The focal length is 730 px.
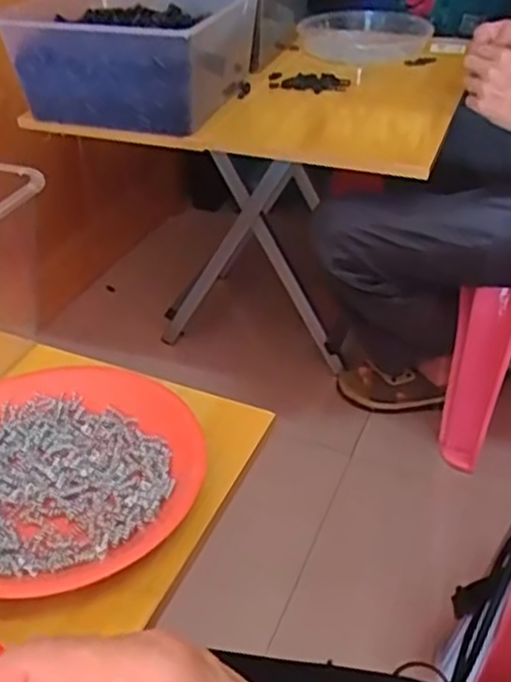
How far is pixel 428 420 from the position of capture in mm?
1271

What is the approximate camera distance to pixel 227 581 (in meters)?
1.120

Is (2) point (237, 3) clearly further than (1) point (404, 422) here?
No

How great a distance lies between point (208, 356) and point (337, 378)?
254mm

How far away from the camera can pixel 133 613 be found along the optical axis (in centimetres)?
41.7

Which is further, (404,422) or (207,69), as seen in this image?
(404,422)

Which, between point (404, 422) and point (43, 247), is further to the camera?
point (43, 247)

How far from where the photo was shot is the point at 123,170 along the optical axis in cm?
155.0

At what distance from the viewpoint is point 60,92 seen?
0.999 metres

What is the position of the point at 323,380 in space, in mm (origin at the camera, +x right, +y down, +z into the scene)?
(127, 73, 1355)

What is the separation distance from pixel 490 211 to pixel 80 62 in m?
0.577

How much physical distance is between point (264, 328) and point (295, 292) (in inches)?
12.99

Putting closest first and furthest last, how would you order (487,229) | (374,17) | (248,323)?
(487,229) → (374,17) → (248,323)

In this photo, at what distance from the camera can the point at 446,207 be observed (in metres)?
0.977

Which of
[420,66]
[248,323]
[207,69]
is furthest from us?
[248,323]

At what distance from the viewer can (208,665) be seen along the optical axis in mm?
246

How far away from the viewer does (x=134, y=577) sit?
1.405 ft

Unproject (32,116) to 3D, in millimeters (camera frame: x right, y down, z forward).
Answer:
(-324, -325, 1046)

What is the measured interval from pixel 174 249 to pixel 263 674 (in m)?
1.214

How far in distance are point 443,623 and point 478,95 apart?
76.6 cm

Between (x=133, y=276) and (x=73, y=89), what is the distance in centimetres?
60.9

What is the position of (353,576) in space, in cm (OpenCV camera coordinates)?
(15.7, 37.6, 116.4)

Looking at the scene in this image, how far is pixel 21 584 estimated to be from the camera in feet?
1.316
